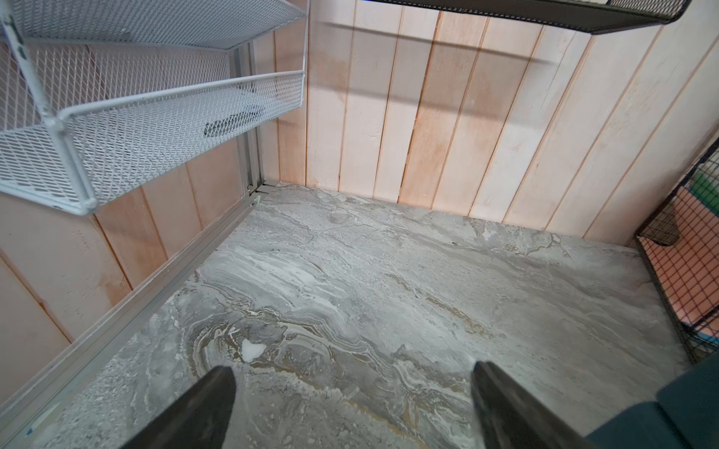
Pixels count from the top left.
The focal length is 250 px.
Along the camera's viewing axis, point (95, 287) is 26 cm out.
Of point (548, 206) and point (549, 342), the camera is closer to point (549, 342).
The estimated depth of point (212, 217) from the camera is 41 cm.
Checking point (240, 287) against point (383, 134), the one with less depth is point (240, 287).
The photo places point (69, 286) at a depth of 24 cm.
